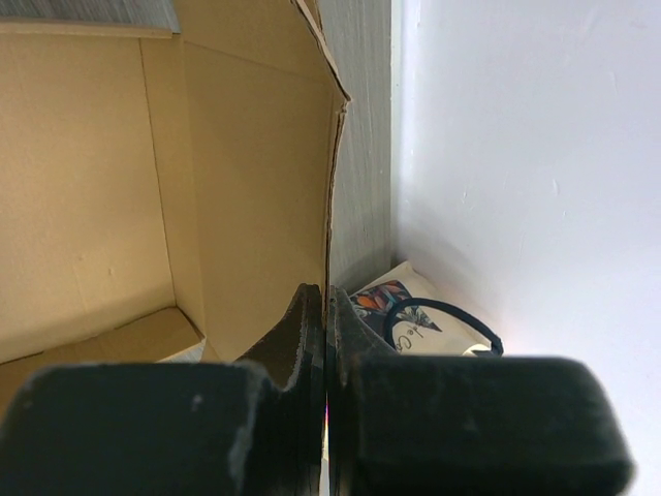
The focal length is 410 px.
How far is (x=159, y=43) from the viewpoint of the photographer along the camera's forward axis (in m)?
0.27

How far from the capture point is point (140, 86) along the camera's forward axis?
303 millimetres

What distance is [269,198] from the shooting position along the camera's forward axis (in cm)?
20.5

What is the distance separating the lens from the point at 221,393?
3.3cm

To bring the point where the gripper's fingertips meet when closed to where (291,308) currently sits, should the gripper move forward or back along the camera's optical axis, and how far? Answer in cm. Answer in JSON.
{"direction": "back", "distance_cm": 3.0}

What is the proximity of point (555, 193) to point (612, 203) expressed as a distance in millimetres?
59

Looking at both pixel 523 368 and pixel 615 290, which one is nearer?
pixel 523 368

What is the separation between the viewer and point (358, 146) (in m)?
0.52

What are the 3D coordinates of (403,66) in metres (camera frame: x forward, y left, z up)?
(0.513, -0.091, 0.233)

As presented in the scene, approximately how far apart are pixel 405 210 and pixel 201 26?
0.51 m

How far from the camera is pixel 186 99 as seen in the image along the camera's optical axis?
259 mm

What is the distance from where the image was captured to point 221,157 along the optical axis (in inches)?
9.46

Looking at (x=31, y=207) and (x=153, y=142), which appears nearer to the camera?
(x=31, y=207)

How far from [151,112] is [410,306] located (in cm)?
42.5

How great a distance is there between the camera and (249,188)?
0.22m

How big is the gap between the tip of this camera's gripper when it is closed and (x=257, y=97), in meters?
0.10

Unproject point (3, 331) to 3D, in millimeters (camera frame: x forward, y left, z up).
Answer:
(316, 258, -64)

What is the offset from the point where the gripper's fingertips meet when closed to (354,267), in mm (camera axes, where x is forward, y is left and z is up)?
(514, -41, -9)

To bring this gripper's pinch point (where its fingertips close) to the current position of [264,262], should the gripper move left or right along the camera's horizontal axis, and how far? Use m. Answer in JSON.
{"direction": "left", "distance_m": 0.033}

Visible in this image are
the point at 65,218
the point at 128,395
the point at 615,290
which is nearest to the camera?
the point at 128,395

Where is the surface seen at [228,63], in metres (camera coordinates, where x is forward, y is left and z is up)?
(0.206, 0.052, 0.095)

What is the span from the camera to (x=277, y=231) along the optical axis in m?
0.20

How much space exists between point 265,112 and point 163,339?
0.861 ft

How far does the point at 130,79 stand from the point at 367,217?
0.39 m

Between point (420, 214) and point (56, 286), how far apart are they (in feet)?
1.67

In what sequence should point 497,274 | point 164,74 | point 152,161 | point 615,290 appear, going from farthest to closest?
1. point 497,274
2. point 615,290
3. point 152,161
4. point 164,74
